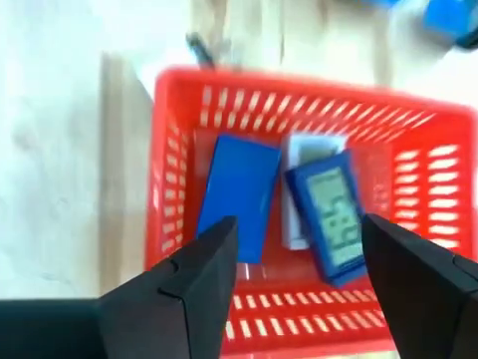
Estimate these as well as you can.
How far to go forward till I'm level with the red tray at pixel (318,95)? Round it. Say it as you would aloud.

Five centimetres.

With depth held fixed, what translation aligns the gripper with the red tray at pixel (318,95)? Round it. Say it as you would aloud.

Right by one centimetre; up by four centimetres.

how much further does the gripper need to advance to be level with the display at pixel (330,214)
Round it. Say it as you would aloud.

Five centimetres.

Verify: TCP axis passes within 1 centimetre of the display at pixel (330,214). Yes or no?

No.

